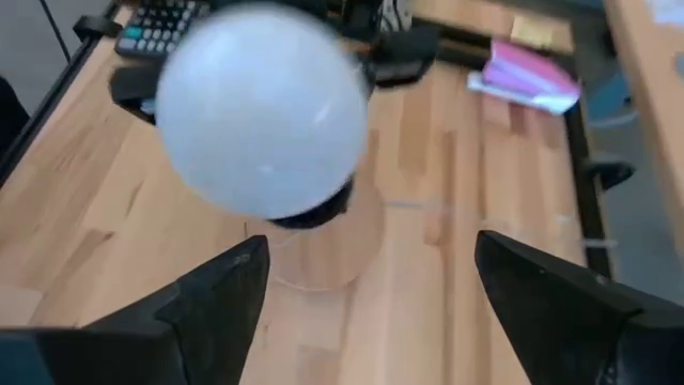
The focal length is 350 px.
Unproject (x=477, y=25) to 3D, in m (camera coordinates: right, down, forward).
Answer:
(0.251, -0.316, 0.633)

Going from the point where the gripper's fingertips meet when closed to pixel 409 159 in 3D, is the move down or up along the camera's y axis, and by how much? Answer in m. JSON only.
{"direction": "up", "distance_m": 0.070}

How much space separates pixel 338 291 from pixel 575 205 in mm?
380

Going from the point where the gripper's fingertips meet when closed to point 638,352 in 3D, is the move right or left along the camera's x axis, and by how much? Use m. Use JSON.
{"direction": "right", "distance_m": 0.037}

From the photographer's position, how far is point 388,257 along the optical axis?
42.6cm

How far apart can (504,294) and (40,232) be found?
46.4cm

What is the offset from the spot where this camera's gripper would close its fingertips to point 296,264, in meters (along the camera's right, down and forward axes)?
(-0.063, 0.061, 0.291)

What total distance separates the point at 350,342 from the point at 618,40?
72.2 centimetres

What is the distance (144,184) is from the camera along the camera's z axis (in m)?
0.411

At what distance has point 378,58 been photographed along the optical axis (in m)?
0.201

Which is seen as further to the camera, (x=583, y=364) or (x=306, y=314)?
(x=306, y=314)

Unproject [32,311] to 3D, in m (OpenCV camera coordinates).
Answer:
(-0.307, 0.115, 0.340)

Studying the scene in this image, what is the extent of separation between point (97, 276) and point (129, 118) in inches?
7.99

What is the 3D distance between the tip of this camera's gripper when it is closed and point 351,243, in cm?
30.8

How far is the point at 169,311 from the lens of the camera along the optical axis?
6.2 cm

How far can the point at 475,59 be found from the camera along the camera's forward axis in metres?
0.578

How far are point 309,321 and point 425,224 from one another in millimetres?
193

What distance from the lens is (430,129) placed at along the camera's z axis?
0.518m

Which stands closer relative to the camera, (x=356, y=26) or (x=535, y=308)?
(x=535, y=308)

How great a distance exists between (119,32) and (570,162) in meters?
0.706

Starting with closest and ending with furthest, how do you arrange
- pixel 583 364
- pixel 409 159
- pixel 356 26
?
pixel 583 364
pixel 356 26
pixel 409 159

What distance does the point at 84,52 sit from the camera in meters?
0.471

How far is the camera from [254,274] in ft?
0.311

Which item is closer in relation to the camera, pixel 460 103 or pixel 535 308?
pixel 535 308

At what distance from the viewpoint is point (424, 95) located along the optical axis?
54.4cm

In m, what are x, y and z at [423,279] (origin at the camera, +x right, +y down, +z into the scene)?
(0.100, 0.102, 0.422)

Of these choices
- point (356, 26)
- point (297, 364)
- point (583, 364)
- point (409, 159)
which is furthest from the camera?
point (409, 159)
